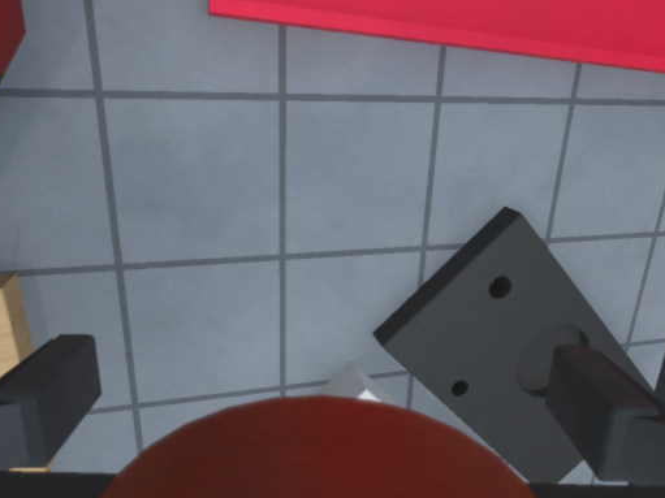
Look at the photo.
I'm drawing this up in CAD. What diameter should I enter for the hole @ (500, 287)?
1.0 centimetres

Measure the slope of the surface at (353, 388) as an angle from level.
90 deg

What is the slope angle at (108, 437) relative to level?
0 deg

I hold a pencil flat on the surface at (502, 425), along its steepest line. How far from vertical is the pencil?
90 deg

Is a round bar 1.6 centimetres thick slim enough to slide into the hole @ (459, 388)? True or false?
False

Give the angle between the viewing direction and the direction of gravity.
25 deg

